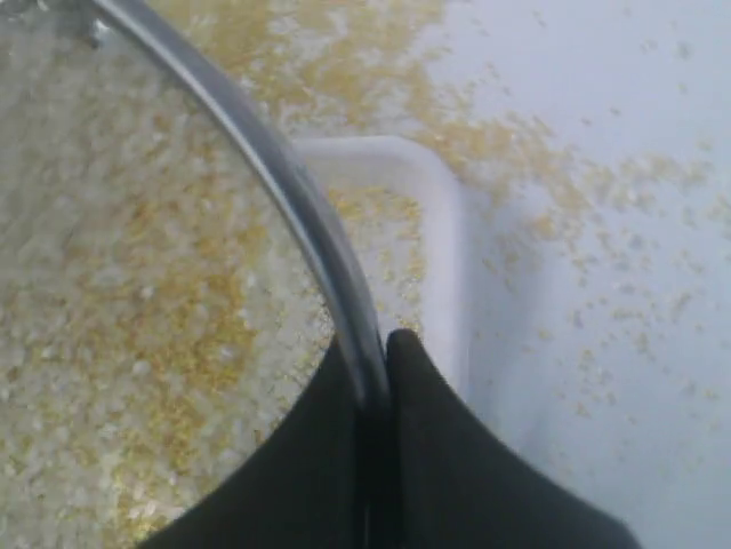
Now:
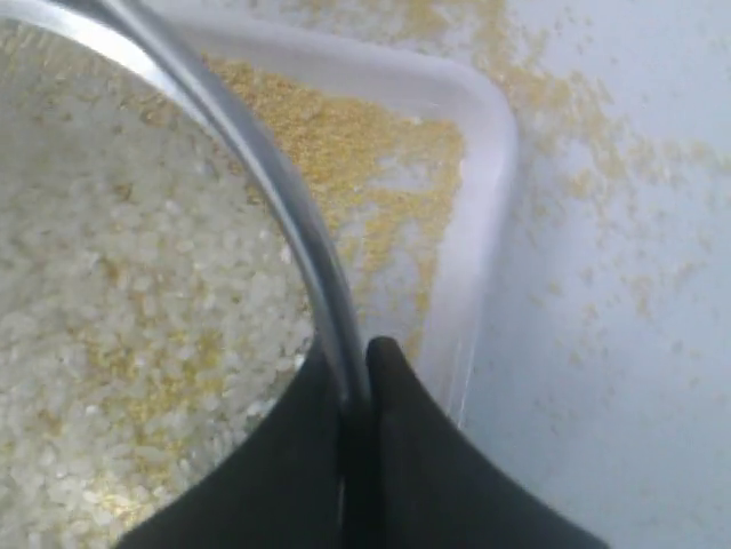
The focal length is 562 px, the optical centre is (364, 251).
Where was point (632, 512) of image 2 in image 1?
out of view
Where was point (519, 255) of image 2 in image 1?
[495, 306]
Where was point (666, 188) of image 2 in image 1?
[635, 210]
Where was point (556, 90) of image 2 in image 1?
[497, 137]
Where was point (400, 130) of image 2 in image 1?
[352, 207]
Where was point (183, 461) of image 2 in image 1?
hidden
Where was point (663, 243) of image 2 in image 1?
[646, 267]
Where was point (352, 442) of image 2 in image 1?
on the gripper
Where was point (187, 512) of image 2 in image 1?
on the gripper
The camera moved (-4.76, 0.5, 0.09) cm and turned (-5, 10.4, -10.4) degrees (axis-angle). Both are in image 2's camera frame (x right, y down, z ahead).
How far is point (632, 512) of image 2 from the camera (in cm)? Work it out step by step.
In image 1: out of view, so can't triangulate
Depth ≈ 20.3 cm
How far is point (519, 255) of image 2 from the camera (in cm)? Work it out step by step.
In image 1: (495, 306)
Lens distortion: small
Without the rotation = (495, 306) rotated by (5, -10.4, 10.4) degrees = (383, 269)
Shift in x = 383 - 519 = -136 px
Pixels from centre = 383 - 364 = 19 px
Depth = (focal length × move right - pixels from centre × move ahead) / shift = (562 × (-4.76) - 19 × 0.09) / (-136) = (-2675.12 - 1.71) / (-136) = -2676.83 / (-136) = 19.7 cm
